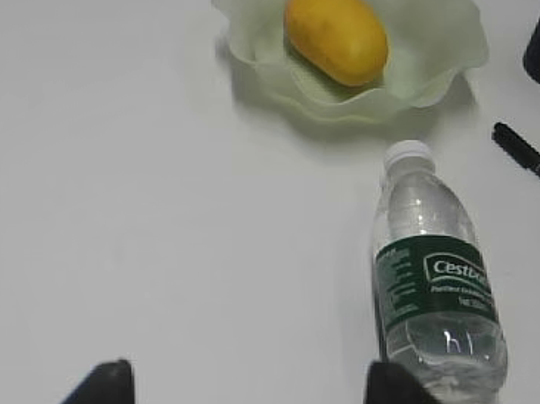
**teleop here, will the bottle fit between the pads at 40 mm open? True or false?**
false

**Estimate the camera's range to the bottle. I need it in millimeters.**
367

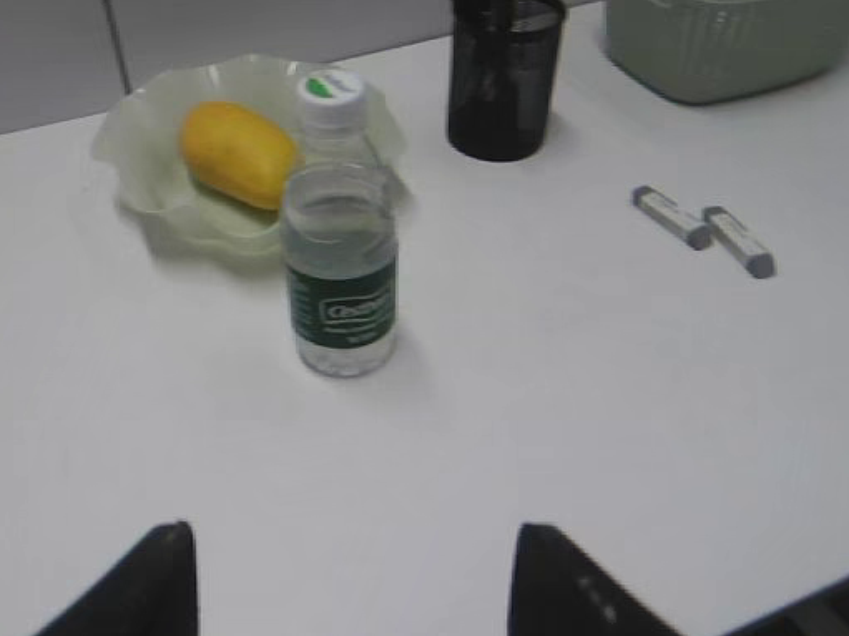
**Estimate the camera's range to the bottle. I need it in millimeters.**
396

